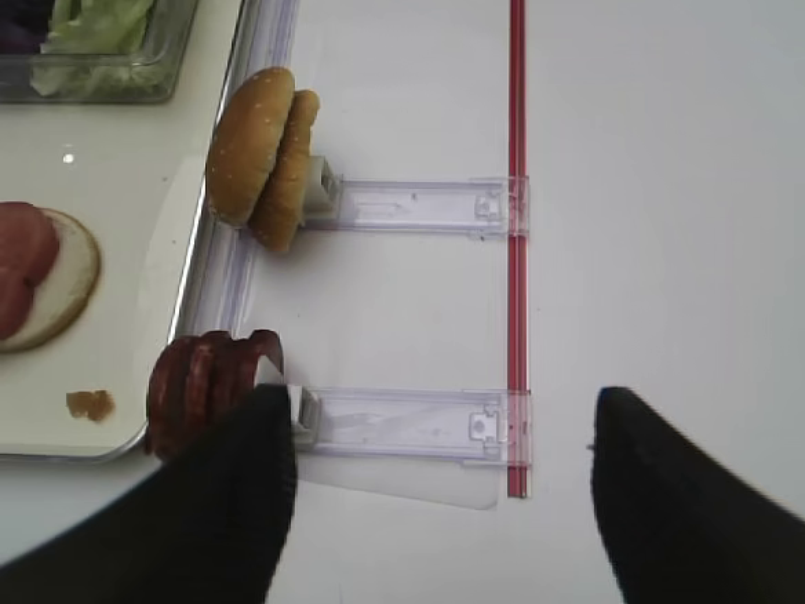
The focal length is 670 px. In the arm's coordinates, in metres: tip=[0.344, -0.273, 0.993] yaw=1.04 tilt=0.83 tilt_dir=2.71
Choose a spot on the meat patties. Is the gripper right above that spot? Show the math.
Meat patties: pixel (200, 384)
Spot straight below the gripper: (492, 525)
Gap right in the picture ≈ -0.128 m
Gap up in the picture ≈ 0.056 m
Picture right, in the arm's axes = (cos(yaw), sin(yaw)) = (cos(1.04), sin(1.04)) = (0.506, 0.862)
Picture up, in the arm's axes = (-sin(yaw), cos(yaw)) = (-0.862, 0.506)
Move = gap right × picture right + gap up × picture up = -0.128 × (0.506, 0.862) + 0.056 × (-0.862, 0.506) = (-0.113, -0.082) m
New position = tip + move = (0.344, -0.273) + (-0.113, -0.082) = (0.231, -0.355) m
Length of the move = √((-0.113)² + (-0.082)²) = 0.140 m
Lined up (within 0.02 m)? 0.140 ≥ 0.02, so no
